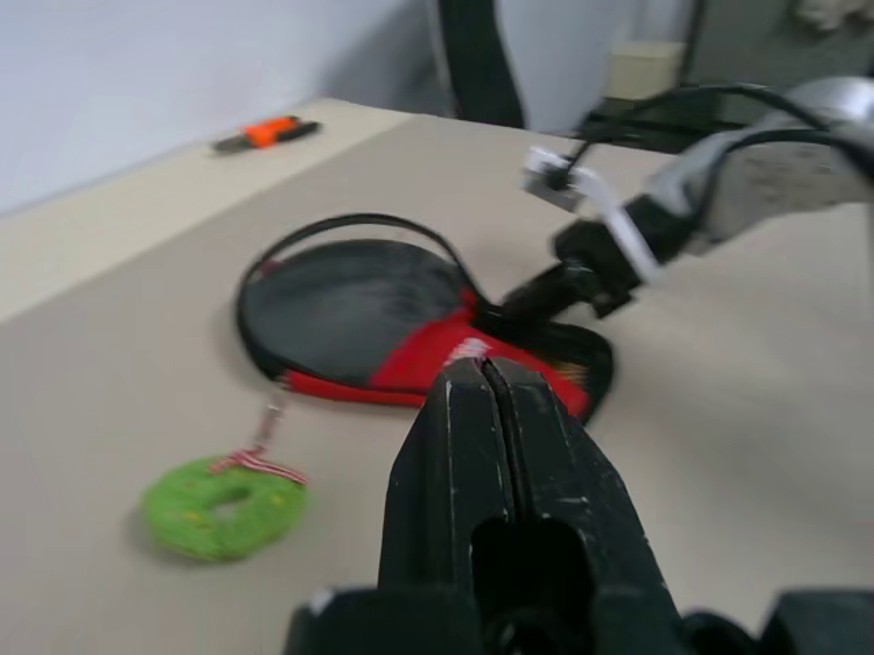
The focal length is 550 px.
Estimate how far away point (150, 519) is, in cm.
26.0
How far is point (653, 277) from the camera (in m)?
0.31
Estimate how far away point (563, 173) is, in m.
0.32
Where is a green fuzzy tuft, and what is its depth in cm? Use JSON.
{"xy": [265, 504], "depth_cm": 26.8}
